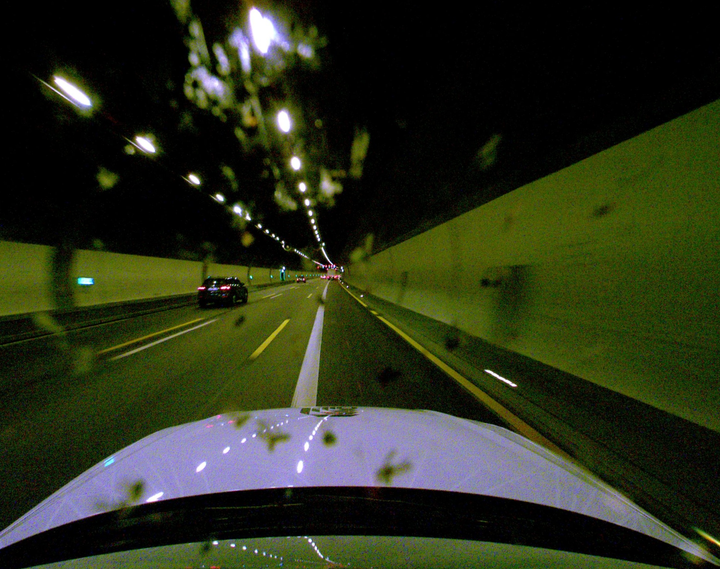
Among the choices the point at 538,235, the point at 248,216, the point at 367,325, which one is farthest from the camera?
the point at 248,216

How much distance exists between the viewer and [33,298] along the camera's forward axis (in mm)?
14042

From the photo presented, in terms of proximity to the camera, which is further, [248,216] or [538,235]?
[248,216]

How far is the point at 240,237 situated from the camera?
39.8m

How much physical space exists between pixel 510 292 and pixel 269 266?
68.7 metres

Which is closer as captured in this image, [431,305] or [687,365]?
[687,365]

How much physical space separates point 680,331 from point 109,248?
2334 cm

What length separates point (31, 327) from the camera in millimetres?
8161

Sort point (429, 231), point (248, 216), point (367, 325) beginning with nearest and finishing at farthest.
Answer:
point (367, 325)
point (429, 231)
point (248, 216)

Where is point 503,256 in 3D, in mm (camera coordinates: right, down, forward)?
(2971, -584, 7666)

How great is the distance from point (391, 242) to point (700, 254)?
50.8 feet

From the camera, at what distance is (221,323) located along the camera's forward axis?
1124 centimetres

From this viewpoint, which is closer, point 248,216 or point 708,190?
point 708,190

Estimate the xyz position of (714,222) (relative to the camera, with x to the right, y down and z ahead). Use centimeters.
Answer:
(336, -59, 371)

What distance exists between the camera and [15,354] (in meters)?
6.53

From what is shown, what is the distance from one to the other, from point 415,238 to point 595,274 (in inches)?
365

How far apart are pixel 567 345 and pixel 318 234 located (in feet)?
160

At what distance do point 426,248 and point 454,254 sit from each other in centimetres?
264

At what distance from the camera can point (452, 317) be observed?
10.1 meters

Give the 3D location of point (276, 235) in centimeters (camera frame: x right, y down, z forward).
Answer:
(-1280, -725, 5155)

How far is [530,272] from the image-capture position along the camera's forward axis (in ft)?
22.1

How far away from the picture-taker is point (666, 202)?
414 centimetres

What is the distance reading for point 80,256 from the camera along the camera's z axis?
16.8 metres
